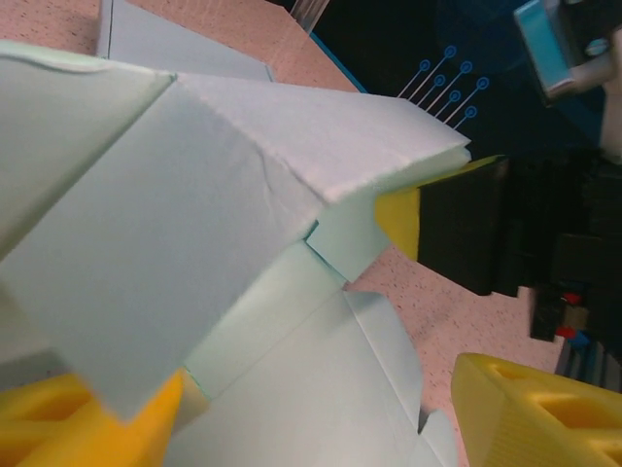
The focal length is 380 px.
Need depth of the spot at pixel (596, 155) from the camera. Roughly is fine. 141 millimeters
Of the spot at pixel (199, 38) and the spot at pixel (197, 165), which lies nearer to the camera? The spot at pixel (197, 165)
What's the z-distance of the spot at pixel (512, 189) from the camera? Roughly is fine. 156 millimeters
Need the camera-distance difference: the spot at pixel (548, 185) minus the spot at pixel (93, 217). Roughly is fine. 84 millimeters
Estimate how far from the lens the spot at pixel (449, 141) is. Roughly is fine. 143 millimeters
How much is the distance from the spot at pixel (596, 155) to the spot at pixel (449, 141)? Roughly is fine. 56 millimeters
